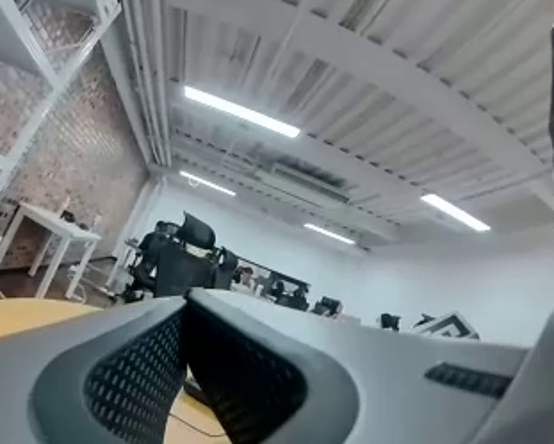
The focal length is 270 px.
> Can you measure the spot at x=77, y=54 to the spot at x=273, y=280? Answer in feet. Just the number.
14.1
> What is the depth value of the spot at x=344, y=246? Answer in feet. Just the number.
17.6
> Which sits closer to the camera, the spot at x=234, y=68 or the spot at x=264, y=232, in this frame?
spot at x=234, y=68
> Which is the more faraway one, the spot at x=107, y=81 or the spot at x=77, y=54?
spot at x=107, y=81
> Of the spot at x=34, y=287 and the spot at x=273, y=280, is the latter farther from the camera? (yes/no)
Yes.
